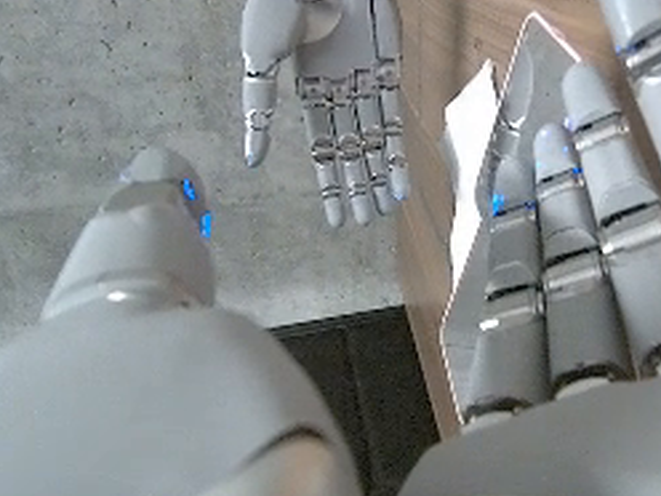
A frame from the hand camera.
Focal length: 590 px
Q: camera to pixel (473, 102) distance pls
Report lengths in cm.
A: Pixel (473, 102) sits about 45.9 centimeters away.
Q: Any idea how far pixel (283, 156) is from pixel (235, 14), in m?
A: I'd say 0.201 meters.
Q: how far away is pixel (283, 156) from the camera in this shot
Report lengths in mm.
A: It's 998 millimeters away.
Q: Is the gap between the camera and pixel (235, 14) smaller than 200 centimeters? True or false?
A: true
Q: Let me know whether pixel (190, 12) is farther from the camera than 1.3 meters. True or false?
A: false
